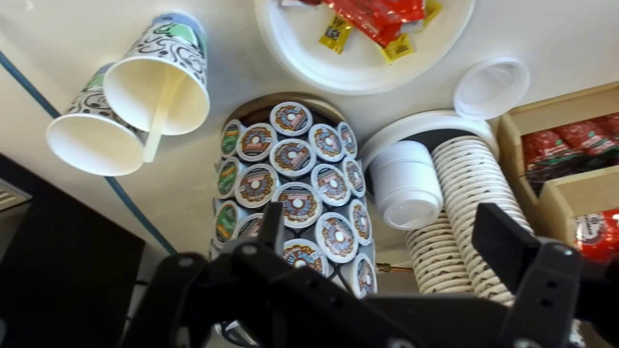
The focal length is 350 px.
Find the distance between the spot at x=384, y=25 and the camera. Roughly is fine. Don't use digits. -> thirty-six centimetres
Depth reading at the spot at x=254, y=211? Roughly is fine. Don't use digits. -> thirty-six centimetres
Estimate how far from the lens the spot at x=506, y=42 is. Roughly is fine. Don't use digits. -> forty-two centimetres
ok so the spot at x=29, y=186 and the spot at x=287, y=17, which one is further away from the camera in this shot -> the spot at x=29, y=186
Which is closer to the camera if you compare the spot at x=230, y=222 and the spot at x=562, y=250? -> the spot at x=562, y=250
